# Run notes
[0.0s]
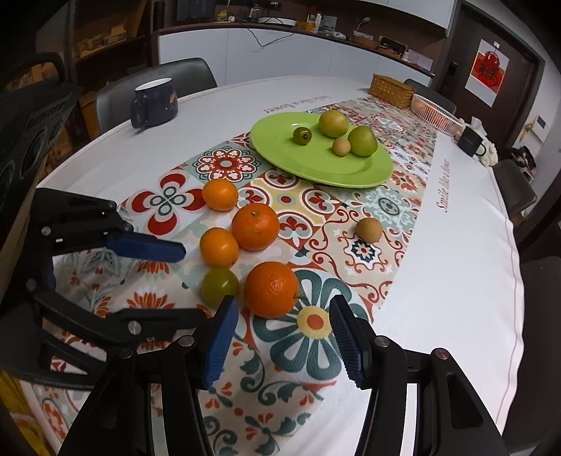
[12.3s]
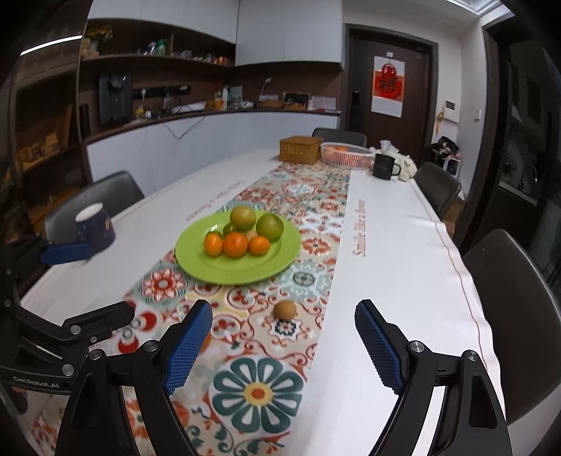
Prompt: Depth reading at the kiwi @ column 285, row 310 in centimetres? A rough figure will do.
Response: 25

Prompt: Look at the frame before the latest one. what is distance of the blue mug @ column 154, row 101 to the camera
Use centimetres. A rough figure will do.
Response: 28

